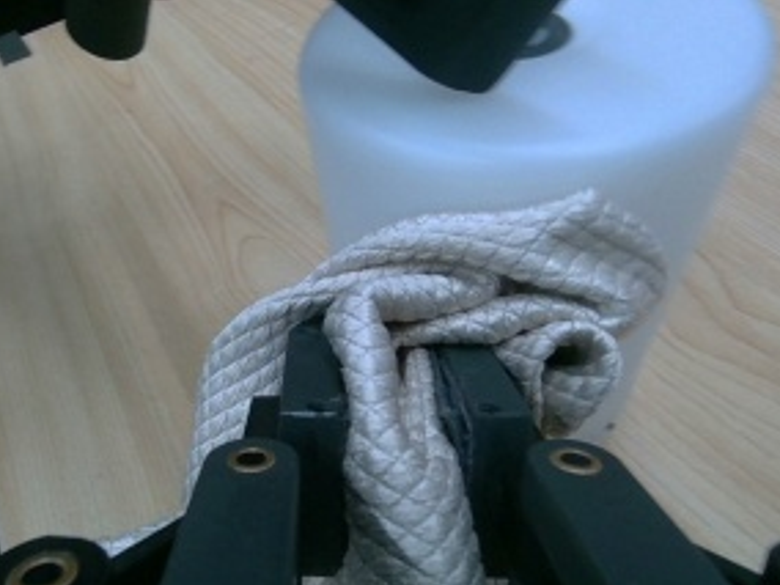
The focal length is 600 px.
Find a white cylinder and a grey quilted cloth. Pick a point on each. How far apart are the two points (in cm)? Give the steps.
White cylinder: pixel (613, 113), depth ~ 9.4 cm
Grey quilted cloth: pixel (534, 281), depth ~ 8.7 cm
Difference across the image ~ 3.1 cm
Depth difference = 9.4 - 8.7 = 0.7 cm
Straight-line distance = sqrt(difference across the image**2 + depth difference**2) = sqrt(3.1**2 + 0.7**2) = 3.2 cm
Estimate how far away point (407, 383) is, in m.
0.090
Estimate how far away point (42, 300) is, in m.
0.261
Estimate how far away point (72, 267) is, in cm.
27.1
